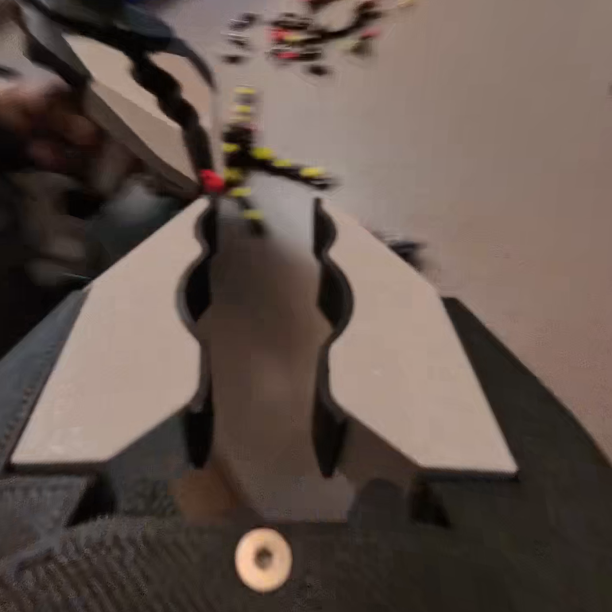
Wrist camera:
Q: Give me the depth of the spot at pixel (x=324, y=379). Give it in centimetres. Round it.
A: 8
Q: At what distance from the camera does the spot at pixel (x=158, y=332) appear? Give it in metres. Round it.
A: 0.08
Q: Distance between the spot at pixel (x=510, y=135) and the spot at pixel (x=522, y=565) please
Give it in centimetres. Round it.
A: 26
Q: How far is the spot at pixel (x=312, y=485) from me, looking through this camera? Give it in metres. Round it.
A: 0.20
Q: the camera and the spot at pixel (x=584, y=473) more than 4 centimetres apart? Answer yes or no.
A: yes
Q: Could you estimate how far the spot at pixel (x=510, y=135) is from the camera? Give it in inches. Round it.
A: 10
